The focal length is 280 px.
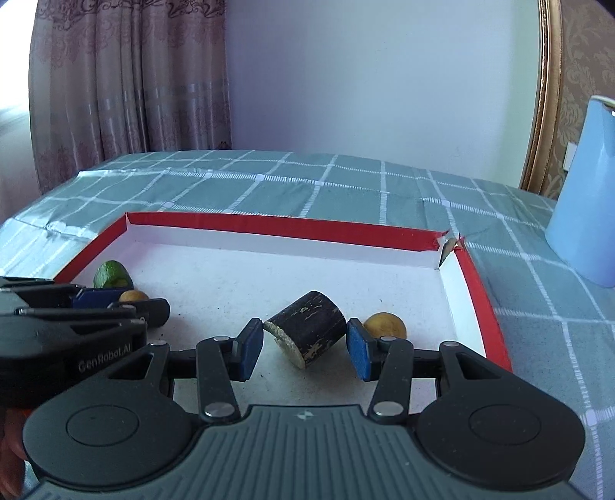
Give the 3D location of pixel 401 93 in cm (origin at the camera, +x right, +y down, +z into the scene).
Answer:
(33.1, -55.5, 82.9)

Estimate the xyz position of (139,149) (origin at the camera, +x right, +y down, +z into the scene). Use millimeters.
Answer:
(-583, -377, 849)

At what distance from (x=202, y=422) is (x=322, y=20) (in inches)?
46.00

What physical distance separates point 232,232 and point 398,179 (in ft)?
0.996

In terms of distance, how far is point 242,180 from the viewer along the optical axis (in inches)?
16.16

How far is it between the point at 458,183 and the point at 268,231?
380 millimetres

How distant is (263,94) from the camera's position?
1.066 meters

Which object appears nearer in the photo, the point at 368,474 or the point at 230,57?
the point at 368,474

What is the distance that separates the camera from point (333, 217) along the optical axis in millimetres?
320

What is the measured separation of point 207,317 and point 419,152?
37.43 inches

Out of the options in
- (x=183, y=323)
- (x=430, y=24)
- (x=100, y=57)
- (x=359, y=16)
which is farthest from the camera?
(x=359, y=16)

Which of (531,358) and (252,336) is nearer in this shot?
(252,336)

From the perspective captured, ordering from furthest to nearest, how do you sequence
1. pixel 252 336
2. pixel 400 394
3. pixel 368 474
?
pixel 252 336 > pixel 400 394 > pixel 368 474

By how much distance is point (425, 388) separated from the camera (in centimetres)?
14.2

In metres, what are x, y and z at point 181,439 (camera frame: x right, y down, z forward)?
(-0.024, 0.036, 0.044)

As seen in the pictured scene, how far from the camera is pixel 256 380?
0.153 m

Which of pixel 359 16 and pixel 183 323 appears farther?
pixel 359 16

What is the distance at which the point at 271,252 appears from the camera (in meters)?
0.250

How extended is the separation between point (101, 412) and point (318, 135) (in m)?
1.139

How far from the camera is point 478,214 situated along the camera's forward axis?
13.56 inches

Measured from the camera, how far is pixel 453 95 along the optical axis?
741 mm

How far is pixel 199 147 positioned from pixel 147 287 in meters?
1.114

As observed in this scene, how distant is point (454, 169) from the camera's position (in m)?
0.869
